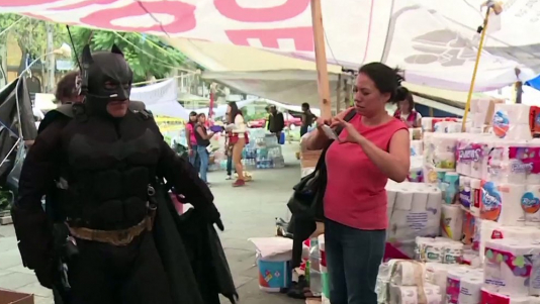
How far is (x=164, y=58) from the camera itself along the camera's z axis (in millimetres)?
19376

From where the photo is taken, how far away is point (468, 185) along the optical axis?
359cm

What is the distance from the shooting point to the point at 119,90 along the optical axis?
2243 mm

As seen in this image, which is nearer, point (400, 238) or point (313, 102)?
point (400, 238)

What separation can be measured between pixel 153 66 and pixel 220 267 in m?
17.6

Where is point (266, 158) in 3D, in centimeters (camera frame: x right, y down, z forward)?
(-10, 18, 1580)

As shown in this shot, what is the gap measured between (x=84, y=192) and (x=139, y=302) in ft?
1.65

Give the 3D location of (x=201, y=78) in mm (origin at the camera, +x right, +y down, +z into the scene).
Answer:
(-1336, -1448, 10808)

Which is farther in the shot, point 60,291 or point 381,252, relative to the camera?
point 381,252

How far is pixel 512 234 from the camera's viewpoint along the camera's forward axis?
9.73 ft

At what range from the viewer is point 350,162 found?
8.74 feet

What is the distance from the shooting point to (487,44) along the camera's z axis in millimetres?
4872

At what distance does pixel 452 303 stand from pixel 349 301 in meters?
0.66

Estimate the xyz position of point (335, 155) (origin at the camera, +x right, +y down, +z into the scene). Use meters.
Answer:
(0.33, 0.02, 2.75)

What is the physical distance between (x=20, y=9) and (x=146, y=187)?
2.76 meters

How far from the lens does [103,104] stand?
7.38ft

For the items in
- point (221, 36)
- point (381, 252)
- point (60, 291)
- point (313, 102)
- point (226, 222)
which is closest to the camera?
point (60, 291)

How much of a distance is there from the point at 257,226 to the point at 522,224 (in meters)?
4.79

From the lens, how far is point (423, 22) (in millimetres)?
4972

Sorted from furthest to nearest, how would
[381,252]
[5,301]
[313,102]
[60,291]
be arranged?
[313,102], [5,301], [381,252], [60,291]

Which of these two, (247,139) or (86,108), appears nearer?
(86,108)

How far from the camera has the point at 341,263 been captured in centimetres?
284

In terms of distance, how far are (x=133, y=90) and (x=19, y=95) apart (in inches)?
257
